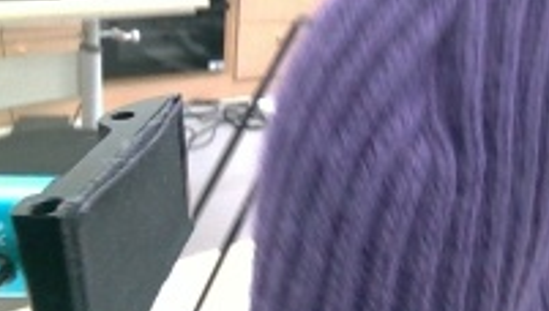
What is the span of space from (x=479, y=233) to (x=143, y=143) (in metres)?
0.060

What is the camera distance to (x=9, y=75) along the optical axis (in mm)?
1761

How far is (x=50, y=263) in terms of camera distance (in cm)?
7.2

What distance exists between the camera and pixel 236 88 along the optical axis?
2965 millimetres

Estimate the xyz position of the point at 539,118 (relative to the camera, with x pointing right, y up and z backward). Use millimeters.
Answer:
(49, 7, -104)

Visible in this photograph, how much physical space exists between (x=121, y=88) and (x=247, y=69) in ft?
2.045

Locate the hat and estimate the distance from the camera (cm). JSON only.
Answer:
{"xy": [490, 148], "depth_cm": 10.4}

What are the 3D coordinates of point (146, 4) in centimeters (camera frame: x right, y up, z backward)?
(-31.6, 37.9, -149.6)

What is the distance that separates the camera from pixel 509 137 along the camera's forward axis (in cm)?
10.4

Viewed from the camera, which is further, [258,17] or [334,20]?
[258,17]

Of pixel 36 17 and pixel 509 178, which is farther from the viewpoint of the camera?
pixel 36 17

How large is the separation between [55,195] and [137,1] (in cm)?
151.8

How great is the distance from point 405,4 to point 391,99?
0.017 m

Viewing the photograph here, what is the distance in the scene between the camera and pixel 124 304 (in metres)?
0.084

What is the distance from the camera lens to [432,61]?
3.98 inches

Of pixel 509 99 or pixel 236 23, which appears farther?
pixel 236 23

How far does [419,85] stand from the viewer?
10.1 centimetres

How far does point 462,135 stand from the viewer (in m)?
0.103
